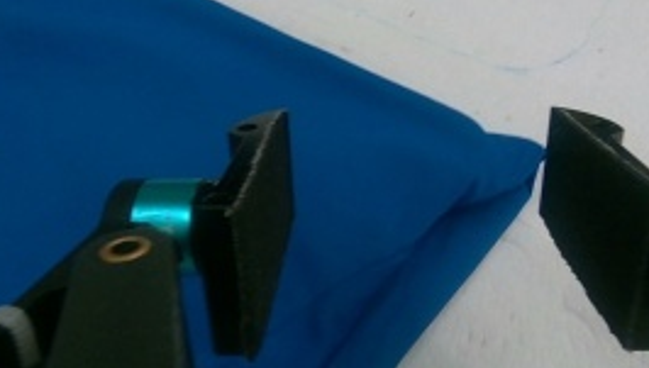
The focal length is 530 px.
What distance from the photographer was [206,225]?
0.079m

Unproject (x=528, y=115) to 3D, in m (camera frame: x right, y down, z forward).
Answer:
(0.081, -0.027, 0.203)

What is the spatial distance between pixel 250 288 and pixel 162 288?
0.062ft

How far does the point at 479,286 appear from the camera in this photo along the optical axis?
16.6cm

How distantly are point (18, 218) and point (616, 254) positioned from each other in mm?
192

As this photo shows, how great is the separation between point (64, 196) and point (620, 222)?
184 mm

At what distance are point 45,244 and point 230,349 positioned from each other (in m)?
0.130

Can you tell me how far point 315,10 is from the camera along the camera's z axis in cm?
25.3

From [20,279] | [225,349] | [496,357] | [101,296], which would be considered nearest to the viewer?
[101,296]

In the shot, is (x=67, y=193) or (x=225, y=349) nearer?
(x=225, y=349)

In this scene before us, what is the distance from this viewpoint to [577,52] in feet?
0.726

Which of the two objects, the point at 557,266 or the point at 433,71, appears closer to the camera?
the point at 557,266

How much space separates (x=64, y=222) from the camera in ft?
0.631

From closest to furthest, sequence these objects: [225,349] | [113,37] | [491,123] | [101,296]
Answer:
1. [101,296]
2. [225,349]
3. [491,123]
4. [113,37]

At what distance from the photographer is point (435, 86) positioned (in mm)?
217

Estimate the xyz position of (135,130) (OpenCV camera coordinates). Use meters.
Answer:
(-0.074, -0.022, 0.214)

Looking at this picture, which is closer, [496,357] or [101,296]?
[101,296]

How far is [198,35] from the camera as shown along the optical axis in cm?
24.3

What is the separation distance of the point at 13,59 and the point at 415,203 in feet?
0.648

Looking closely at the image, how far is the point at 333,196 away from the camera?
0.182 meters

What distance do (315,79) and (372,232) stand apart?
7.6cm

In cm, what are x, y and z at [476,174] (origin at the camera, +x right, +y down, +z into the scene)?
(5.2, -0.3, 17.8)

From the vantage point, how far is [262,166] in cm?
9.2
